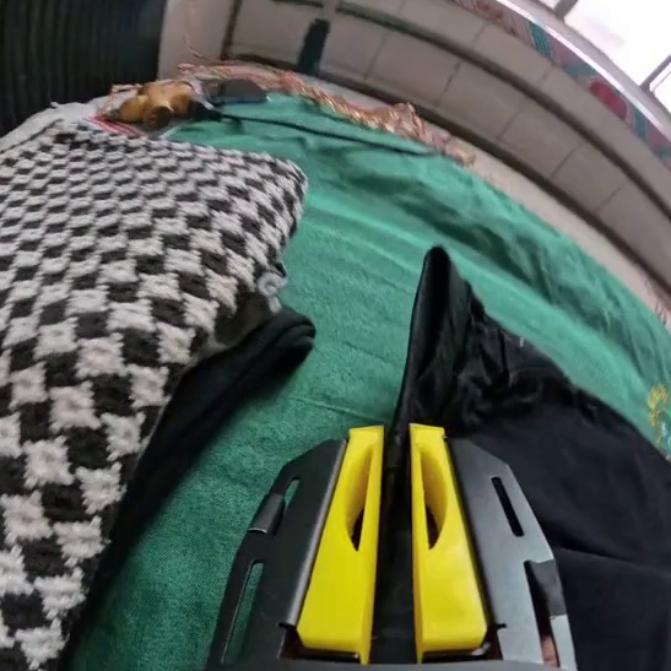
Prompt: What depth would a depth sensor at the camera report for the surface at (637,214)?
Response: 1258 millimeters

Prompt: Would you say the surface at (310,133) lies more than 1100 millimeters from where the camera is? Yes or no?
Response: No

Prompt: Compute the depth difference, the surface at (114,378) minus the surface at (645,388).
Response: -335 millimeters

